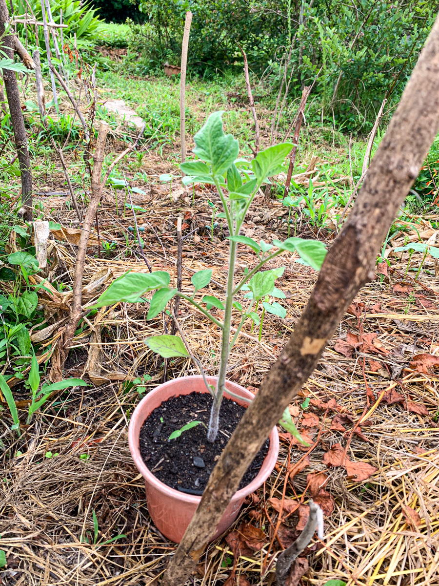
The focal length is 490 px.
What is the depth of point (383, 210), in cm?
38.4
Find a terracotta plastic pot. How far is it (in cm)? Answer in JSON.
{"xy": [171, 499], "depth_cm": 57.1}
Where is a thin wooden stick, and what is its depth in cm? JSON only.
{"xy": [85, 238], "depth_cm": 77.6}
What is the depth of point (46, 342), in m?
0.83
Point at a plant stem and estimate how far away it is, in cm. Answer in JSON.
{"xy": [225, 350], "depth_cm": 58.4}
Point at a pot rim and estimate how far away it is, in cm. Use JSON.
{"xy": [185, 495], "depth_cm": 56.3}
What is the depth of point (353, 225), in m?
0.39
